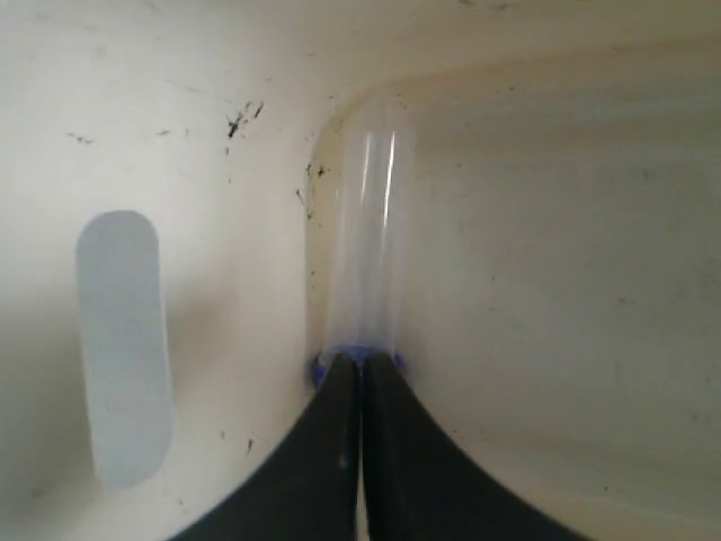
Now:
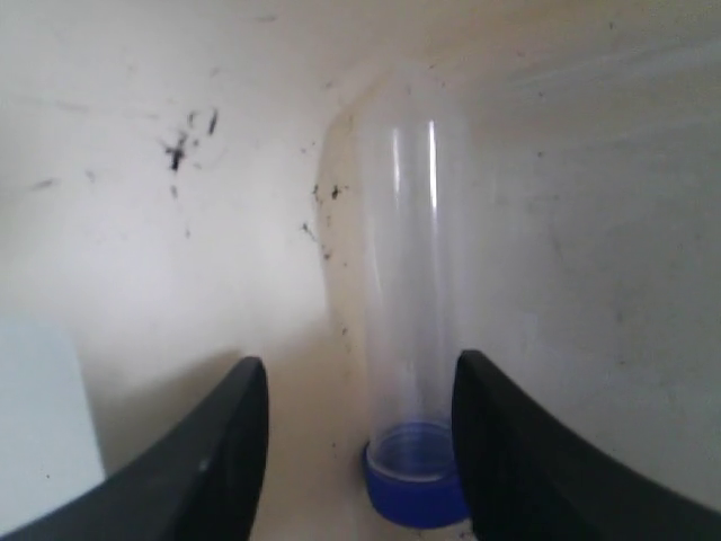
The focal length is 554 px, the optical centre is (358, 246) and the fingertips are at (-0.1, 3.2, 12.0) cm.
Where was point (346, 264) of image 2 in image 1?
[320, 225]
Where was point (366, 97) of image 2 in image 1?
[353, 108]
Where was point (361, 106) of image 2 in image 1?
[349, 114]
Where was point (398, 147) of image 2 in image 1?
[369, 147]
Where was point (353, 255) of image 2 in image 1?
[326, 219]
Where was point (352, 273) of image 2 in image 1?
[323, 232]
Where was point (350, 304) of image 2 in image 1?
[319, 254]
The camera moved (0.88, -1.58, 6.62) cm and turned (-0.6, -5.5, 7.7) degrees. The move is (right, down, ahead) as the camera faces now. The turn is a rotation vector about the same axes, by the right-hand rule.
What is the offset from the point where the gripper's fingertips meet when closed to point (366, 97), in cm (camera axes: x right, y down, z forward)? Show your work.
Match in image 1: (353, 108)
Lens distortion: small
With the camera's turn undone = (353, 108) rotated by (0.6, 5.5, -7.7) degrees = (387, 100)
Parallax in x = 387 - 366 = 21 px
Pixels from centre = 387 - 358 = 29 px
Depth = (focal length * move right - pixels from centre * move ahead) / parallax = (554 * 0.88 - 29 * 6.62) / 21 = (487.52 - 191.98) / 21 = 295.54 / 21 = 14.1 cm
Right of the camera = (x - centre x) * depth / focal length = (366 - 358) * 14.1 / 554 = 0.2 cm
Down from the camera = (y - centre y) * depth / focal length = (97 - 246) * 14.1 / 554 = -3.8 cm
Offset = (right, down, depth) - fingertips = (0.2, -3.8, 14.1) - (-0.1, 3.2, 12.0) = (0.3, -7.0, 2.1) cm
Is that point where the fingertips would close? no
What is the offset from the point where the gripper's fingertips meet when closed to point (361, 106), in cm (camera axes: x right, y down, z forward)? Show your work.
Match in image 1: (349, 114)
Lens distortion: small
With the camera's turn undone = (349, 114) rotated by (0.6, 5.5, -7.7) degrees = (384, 106)
Parallax in x = 384 - 361 = 23 px
Pixels from centre = 384 - 358 = 26 px
Depth = (focal length * move right - pixels from centre * move ahead) / parallax = (554 * 0.88 - 26 * 6.62) / 23 = (487.52 - 172.12) / 23 = 315.4 / 23 = 13.7 cm
Right of the camera = (x - centre x) * depth / focal length = (361 - 358) * 13.7 / 554 = 0.1 cm
Down from the camera = (y - centre y) * depth / focal length = (106 - 246) * 13.7 / 554 = -3.5 cm
Offset = (right, down, depth) - fingertips = (0.1, -3.5, 13.7) - (-0.1, 3.2, 12.0) = (0.2, -6.7, 1.7) cm
Is that point where the fingertips would close? no
